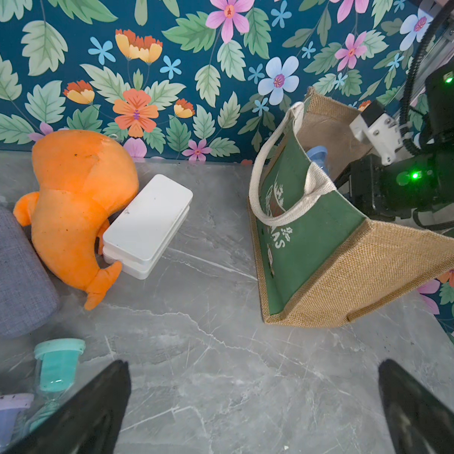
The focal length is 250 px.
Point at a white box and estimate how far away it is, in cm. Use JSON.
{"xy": [140, 233], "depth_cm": 33.7}
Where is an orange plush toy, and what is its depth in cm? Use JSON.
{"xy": [84, 169], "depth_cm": 31.6}
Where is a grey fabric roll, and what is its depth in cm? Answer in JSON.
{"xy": [9, 282], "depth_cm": 26.5}
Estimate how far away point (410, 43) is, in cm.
51.3
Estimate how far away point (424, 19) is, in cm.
48.1
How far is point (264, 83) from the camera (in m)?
0.466
